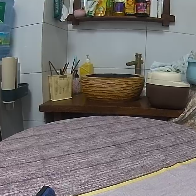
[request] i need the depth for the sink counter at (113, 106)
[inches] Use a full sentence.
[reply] From the lens, the sink counter at (113, 106) is about 38.8 in away.
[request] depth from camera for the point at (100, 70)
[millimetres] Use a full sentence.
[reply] Along the camera's viewing axis, the point at (100, 70) is 1437 mm out.
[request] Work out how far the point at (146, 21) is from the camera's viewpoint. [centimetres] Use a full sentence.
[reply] The camera sees the point at (146, 21) at a depth of 128.6 cm.
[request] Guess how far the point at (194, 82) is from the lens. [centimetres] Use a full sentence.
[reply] Measured from the camera, the point at (194, 82) is 102.8 cm away.
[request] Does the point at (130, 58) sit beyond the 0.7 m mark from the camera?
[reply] Yes.
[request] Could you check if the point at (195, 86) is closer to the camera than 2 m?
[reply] Yes.
